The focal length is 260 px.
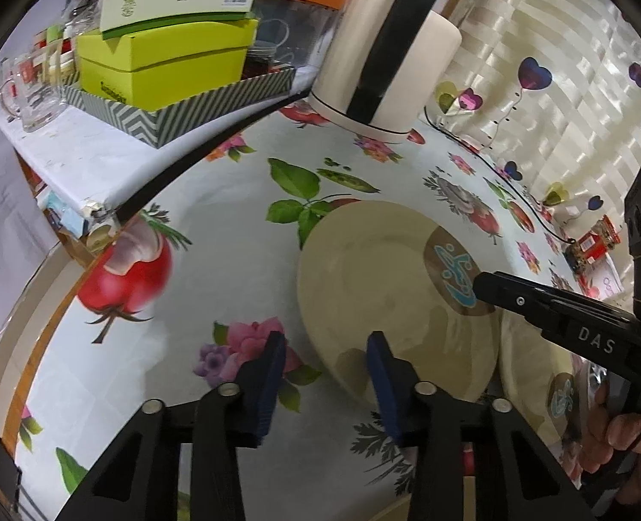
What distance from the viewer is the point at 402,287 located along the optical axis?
0.16 meters

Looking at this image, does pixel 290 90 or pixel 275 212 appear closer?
pixel 275 212

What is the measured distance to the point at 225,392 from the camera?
0.227ft

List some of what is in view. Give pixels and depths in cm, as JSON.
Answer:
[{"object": "white kettle", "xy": [385, 57], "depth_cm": 19.8}, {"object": "striped tray", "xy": [163, 117], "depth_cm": 16.1}, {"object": "beige plate", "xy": [376, 276], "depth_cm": 15.8}]

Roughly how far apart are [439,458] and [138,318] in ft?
0.46

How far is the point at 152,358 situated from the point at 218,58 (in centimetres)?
27.4

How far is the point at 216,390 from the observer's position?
7.0cm

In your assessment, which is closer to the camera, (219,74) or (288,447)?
(288,447)

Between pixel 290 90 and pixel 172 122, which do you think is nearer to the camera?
pixel 172 122

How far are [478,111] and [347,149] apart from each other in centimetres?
34.0

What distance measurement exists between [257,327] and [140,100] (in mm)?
223

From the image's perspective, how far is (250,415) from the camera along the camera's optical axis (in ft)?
0.21

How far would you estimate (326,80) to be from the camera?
0.833 ft

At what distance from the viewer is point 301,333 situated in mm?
133

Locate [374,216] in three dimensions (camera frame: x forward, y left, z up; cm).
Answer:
(17.1, -3.6, 3.0)

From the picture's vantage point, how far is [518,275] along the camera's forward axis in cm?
23.4

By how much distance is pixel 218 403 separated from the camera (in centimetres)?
6.4

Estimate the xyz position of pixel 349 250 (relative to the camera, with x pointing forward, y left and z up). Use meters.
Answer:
(0.156, -0.017, 0.006)
